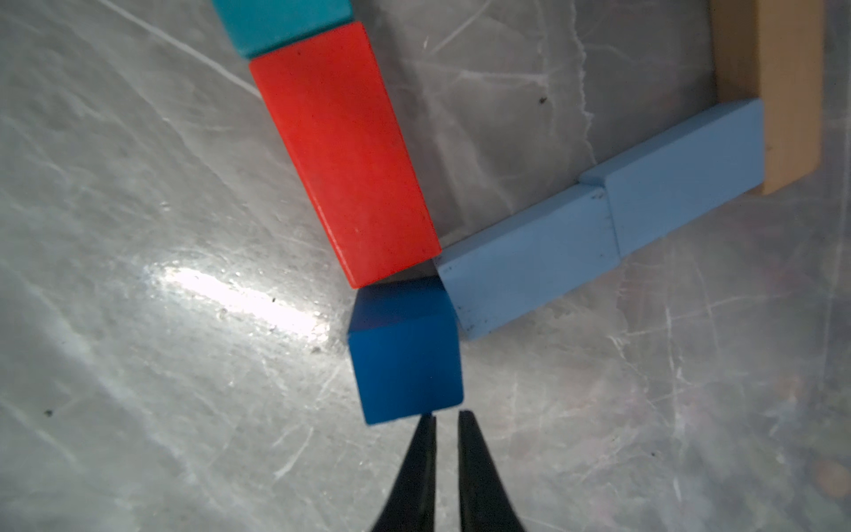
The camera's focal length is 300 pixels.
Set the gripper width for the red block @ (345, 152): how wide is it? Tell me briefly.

Probably around 1.1 inches.

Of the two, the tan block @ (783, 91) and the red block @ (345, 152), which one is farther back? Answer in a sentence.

I'd go with the tan block.

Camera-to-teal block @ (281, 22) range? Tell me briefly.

Somewhere near 2.7 inches.

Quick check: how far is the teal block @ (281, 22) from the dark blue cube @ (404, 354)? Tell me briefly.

3.2 inches or so.

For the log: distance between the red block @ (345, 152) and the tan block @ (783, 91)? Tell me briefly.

Roughly 5.7 inches in a straight line.

